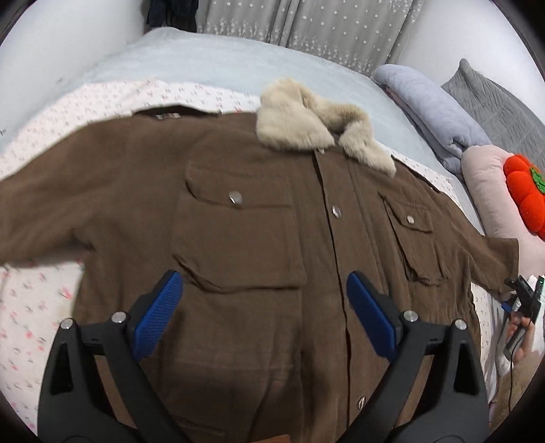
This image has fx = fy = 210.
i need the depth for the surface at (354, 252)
Maybe 214 millimetres.

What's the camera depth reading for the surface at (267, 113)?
About 286 millimetres from the camera.

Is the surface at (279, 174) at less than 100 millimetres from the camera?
no

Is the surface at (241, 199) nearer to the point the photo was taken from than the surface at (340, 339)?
no

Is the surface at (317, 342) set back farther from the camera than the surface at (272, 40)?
no

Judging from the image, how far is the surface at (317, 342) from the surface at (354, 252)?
~109 millimetres

